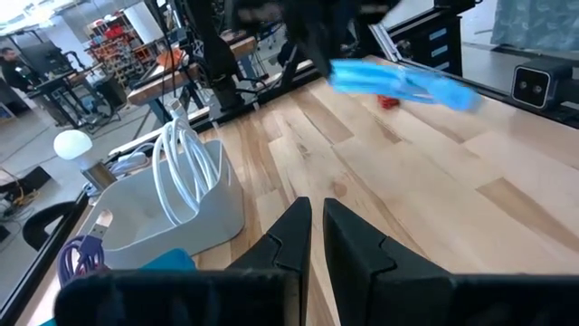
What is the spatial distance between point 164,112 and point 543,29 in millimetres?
2574

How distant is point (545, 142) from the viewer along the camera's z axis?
0.311 meters

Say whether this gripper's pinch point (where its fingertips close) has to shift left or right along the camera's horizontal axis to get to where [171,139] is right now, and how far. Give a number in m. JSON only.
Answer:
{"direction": "left", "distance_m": 0.147}

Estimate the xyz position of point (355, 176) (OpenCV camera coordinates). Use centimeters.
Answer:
(8.3, 1.3, 38.3)

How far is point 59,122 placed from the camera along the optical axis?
4.470 m

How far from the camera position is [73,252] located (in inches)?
11.16

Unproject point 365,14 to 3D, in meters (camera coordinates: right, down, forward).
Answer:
(0.085, -0.175, 0.339)

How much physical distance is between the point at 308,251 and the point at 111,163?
79.7 centimetres

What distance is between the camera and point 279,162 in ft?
1.577

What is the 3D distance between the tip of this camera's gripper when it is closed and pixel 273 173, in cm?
35.2

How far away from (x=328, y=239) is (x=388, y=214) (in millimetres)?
240

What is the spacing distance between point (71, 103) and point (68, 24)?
3.703 feet

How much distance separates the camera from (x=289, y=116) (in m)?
0.606

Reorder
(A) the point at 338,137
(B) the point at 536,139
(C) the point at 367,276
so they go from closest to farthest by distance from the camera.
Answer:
(C) the point at 367,276 < (B) the point at 536,139 < (A) the point at 338,137

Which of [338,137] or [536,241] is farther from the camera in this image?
[338,137]

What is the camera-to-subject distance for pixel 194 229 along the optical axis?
350 mm

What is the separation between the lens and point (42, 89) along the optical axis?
4.135 meters

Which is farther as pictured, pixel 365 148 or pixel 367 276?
pixel 365 148

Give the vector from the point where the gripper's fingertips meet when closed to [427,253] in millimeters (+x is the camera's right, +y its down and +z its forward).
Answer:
(112, 59, 153)

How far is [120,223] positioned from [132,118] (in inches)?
176.17

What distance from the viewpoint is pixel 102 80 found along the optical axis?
4.595m

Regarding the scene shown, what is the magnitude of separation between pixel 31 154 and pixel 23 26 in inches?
66.73

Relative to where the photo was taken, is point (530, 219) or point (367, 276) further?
point (530, 219)

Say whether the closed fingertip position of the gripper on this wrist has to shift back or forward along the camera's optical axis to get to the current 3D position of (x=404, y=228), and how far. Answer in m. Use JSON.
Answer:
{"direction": "forward", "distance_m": 0.183}

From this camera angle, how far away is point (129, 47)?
15.389 feet

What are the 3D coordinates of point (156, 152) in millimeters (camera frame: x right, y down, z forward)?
(-153, -15, 332)

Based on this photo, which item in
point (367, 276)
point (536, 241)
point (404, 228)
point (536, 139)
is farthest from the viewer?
point (536, 139)
